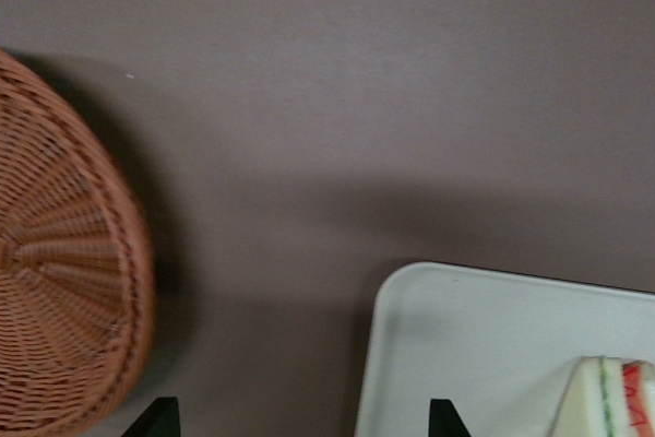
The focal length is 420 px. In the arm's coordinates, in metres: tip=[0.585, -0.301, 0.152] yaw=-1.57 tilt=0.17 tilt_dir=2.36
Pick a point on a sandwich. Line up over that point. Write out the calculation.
Sandwich: at (620, 432)
Where the gripper would land: (346, 281)
Gap right in the picture ≈ 0.186 m
Gap up in the picture ≈ -0.088 m
Picture right, in the arm's axes = (cos(yaw), sin(yaw)) = (cos(-1.57), sin(-1.57)) = (0.001, -1.000)
Picture up, in the arm's axes = (-sin(yaw), cos(yaw)) = (1.000, 0.001)
Move = gap right × picture right + gap up × picture up = 0.186 × (0.001, -1.000) + (-0.088) × (1.000, 0.001) = (-0.088, -0.186) m
Target = tip + move = (0.585, -0.301) + (-0.088, -0.186) = (0.497, -0.487) m
Length of the move = √((-0.088)² + (-0.186)²) = 0.206 m
Lined up before moving (within 0.02 m)? 0.206 ≥ 0.02, so no
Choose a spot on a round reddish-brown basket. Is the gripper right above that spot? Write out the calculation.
Round reddish-brown basket: at (63, 273)
Where the gripper would land: (346, 281)
Gap right in the picture ≈ -0.210 m
Gap up in the picture ≈ 0.004 m
Picture right, in the arm's axes = (cos(yaw), sin(yaw)) = (cos(-1.57), sin(-1.57)) = (0.001, -1.000)
Picture up, in the arm's axes = (-sin(yaw), cos(yaw)) = (1.000, 0.001)
Move = gap right × picture right + gap up × picture up = -0.210 × (0.001, -1.000) + 0.004 × (1.000, 0.001) = (0.004, 0.210) m
Target = tip + move = (0.585, -0.301) + (0.004, 0.210) = (0.589, -0.091) m
Length of the move = √(0.004² + 0.210²) = 0.210 m
Lined up (within 0.02 m)? 0.210 ≥ 0.02, so no
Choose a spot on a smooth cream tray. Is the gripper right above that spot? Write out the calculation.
Smooth cream tray: at (445, 328)
Where the gripper would land: (346, 281)
Gap right in the picture ≈ 0.073 m
Gap up in the picture ≈ -0.033 m
Picture right, in the arm's axes = (cos(yaw), sin(yaw)) = (cos(-1.57), sin(-1.57)) = (0.001, -1.000)
Picture up, in the arm's axes = (-sin(yaw), cos(yaw)) = (1.000, 0.001)
Move = gap right × picture right + gap up × picture up = 0.073 × (0.001, -1.000) + (-0.033) × (1.000, 0.001) = (-0.033, -0.073) m
Target = tip + move = (0.585, -0.301) + (-0.033, -0.073) = (0.552, -0.374) m
Length of the move = √((-0.033)² + (-0.073)²) = 0.080 m
Lined up (within 0.02 m)? 0.080 ≥ 0.02, so no
